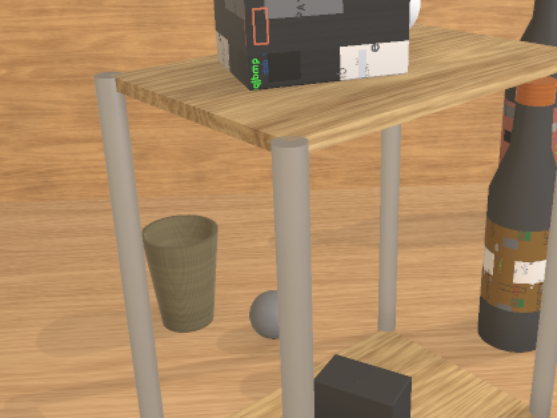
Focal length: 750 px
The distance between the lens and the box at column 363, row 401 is 51.9 centimeters.
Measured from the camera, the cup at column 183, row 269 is 64.7 centimeters away.
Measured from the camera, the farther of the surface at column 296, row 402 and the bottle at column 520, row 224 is the bottle at column 520, row 224.
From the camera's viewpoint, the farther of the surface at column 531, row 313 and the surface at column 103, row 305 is the surface at column 103, row 305.
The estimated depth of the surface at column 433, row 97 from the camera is 35.9 centimeters.
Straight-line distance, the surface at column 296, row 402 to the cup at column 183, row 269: 31.1 centimeters.
